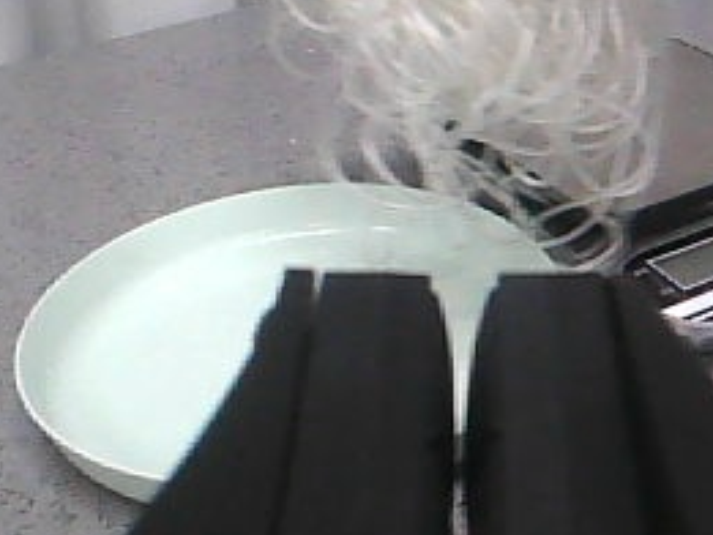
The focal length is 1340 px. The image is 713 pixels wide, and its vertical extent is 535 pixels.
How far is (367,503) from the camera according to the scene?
0.085m

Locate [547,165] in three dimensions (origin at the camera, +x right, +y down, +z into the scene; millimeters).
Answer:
(65, -34, 451)

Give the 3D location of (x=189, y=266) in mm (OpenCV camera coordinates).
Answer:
(-64, -1, 530)

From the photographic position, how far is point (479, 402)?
101 mm

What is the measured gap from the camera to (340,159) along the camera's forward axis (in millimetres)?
615

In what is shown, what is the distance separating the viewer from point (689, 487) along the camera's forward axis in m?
0.081

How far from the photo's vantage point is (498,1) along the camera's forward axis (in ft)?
1.311

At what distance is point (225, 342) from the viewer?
1.603 feet

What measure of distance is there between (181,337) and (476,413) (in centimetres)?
40.2

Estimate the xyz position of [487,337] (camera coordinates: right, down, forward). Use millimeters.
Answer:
(10, 5, 107)

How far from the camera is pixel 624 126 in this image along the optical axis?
43.4 cm

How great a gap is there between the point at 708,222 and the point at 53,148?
1.082 feet

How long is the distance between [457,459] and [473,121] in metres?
0.328

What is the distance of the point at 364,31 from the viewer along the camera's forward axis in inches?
16.23

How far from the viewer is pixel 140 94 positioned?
718 millimetres
